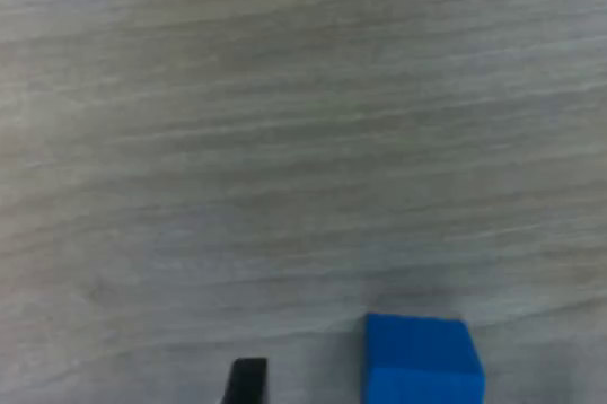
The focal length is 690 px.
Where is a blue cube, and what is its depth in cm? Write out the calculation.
Position in the image: (422, 361)
Opposite edges: (366, 358), (478, 358)
Apparent span = 478 - 366 = 112 px
Real span ≈ 2.6 cm
Distance = focal length * real span / apparent span = 690 * 2.6 / 112 = 16.0 cm
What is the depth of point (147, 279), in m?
0.177
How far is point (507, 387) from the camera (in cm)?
17.9
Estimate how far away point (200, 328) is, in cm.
17.9
